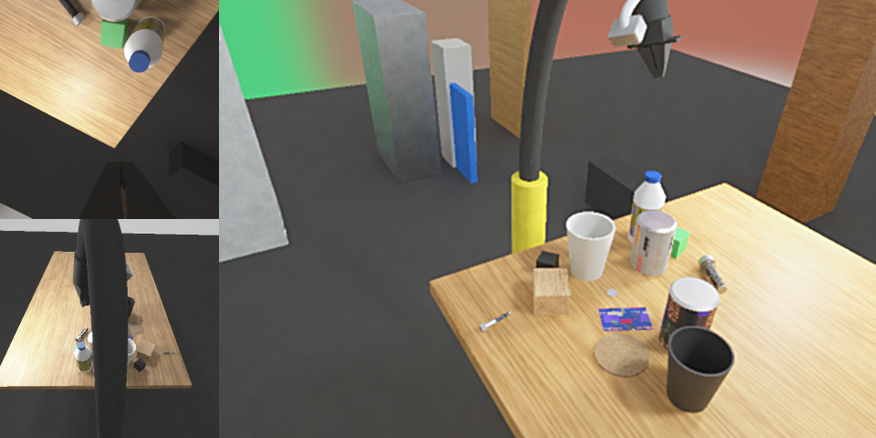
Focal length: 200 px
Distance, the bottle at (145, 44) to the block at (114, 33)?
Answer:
The straight-line distance between the bottle at (145, 44) and the block at (114, 33) is 10.6 cm.
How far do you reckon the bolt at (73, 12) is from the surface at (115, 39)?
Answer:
The Euclidean distance from the bolt at (73, 12) to the surface at (115, 39) measures 10.4 cm.
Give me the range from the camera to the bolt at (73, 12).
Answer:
The bolt at (73, 12) is at a depth of 40.4 cm.
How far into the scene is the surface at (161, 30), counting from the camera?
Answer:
Relative to the camera, the surface at (161, 30) sits at a depth of 35.0 cm.
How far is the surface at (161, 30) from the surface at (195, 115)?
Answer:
The actual distance between the surface at (161, 30) and the surface at (195, 115) is close to 138.2 cm.
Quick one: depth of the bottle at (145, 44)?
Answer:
In camera coordinates, the bottle at (145, 44) has a depth of 30.0 cm.
